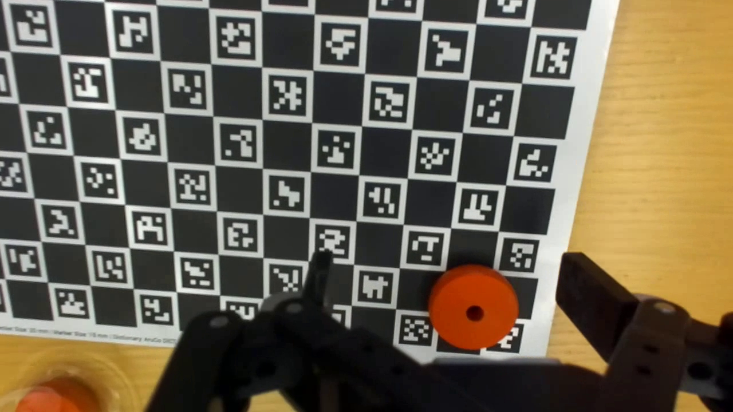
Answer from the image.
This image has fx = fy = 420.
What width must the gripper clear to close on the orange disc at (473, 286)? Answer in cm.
3.8

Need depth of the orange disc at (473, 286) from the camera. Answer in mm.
174

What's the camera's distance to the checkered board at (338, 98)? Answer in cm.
16.5

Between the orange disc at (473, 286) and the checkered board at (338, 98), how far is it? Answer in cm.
9.4

